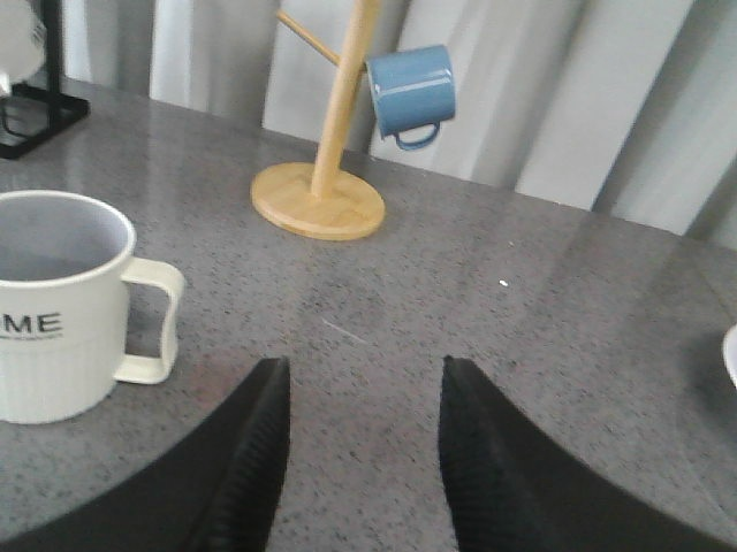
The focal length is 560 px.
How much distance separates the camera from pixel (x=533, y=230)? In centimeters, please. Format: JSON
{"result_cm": 62.3}
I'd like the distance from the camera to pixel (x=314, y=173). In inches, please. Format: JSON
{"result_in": 21.0}
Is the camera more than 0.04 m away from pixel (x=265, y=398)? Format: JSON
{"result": true}
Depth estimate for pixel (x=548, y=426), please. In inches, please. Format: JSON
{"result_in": 15.0}
